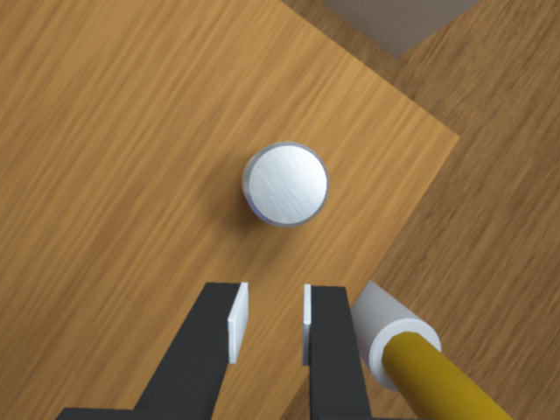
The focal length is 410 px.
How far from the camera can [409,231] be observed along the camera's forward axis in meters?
1.213

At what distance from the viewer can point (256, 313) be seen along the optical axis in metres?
0.469

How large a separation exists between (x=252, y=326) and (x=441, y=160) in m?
0.294

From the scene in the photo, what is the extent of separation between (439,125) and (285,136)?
18.3 centimetres

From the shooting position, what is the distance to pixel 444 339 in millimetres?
1259

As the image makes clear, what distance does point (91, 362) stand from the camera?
454 mm

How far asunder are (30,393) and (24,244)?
0.159 meters

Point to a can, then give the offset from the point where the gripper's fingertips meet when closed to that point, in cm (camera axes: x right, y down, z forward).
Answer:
(286, 184), offset (0.7, -5.7, 19.4)

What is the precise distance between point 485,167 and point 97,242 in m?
1.142

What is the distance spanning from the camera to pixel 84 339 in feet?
1.479

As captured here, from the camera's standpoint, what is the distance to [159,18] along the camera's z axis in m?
0.430

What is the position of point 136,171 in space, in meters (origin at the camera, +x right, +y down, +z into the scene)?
(-0.150, -0.041, 0.441)

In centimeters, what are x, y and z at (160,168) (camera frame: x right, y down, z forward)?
(-12.6, -4.4, 44.3)

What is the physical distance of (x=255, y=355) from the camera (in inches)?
18.65

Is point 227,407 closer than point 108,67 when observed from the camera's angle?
No

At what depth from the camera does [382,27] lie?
1.053 meters
